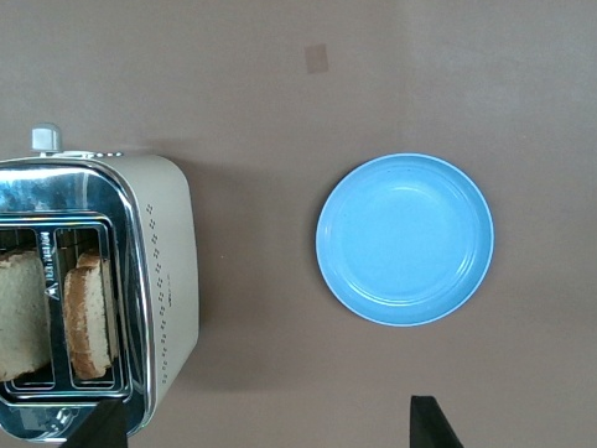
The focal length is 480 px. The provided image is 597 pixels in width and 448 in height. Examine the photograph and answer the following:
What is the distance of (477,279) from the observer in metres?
0.547

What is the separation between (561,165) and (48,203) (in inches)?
20.64

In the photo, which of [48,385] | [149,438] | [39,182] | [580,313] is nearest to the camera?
[39,182]

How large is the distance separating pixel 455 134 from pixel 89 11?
0.430 m

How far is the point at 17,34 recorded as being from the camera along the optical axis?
53.8 cm

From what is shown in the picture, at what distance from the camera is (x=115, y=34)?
1.753ft

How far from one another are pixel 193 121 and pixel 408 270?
0.300 metres

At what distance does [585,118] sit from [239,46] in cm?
39.4

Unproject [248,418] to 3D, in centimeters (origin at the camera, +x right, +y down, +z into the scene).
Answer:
(-6.3, 24.7, 60.5)

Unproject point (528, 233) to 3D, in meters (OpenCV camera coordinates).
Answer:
(0.267, 0.011, 0.554)

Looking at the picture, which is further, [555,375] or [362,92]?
[555,375]

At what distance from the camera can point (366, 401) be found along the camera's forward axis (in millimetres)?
595

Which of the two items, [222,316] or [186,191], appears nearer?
[186,191]

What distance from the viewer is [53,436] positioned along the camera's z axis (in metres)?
0.418

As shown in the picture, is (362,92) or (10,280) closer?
(10,280)

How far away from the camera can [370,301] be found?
0.562 metres

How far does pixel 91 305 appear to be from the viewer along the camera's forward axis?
1.213 feet

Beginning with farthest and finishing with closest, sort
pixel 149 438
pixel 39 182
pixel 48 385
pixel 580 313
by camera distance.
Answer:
pixel 149 438 → pixel 580 313 → pixel 48 385 → pixel 39 182

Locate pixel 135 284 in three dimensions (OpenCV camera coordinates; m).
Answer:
(-0.134, 0.049, 0.394)

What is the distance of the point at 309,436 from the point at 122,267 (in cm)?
35.4

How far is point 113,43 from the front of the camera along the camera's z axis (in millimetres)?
536

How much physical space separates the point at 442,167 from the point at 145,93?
34.3 cm

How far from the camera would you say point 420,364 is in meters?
0.584
